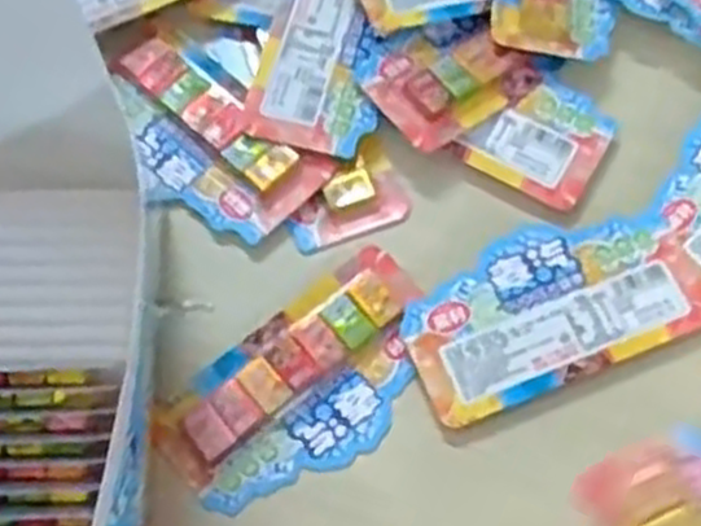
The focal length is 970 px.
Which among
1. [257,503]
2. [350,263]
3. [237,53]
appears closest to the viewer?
[257,503]

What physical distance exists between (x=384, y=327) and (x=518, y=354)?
0.216 ft

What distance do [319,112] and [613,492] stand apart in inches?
9.32

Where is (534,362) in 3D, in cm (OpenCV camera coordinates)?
(8.7, 4.7, 46.0)

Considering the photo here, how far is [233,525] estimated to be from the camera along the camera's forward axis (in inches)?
17.32

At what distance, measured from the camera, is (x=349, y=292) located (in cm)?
47.8

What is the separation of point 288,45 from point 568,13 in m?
0.15

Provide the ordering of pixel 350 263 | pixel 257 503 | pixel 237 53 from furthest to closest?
pixel 237 53, pixel 350 263, pixel 257 503

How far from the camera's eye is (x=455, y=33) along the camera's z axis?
1.737ft

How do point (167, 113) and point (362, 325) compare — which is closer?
point (362, 325)

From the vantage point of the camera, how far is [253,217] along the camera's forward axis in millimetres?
492

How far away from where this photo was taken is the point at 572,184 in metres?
0.50

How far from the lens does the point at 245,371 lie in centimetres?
46.2

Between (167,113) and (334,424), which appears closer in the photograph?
(334,424)

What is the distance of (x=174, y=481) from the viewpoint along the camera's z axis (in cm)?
44.3

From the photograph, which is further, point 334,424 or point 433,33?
point 433,33

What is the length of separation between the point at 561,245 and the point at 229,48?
0.696 feet

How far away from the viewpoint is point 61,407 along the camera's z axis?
1.359 ft

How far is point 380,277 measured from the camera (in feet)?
1.59

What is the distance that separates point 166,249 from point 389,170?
12.2cm

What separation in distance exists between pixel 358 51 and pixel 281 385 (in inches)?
7.28

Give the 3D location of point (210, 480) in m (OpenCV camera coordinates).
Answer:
(-0.065, 0.100, 0.446)

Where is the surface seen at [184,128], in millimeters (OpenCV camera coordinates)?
(-88, -71, 516)
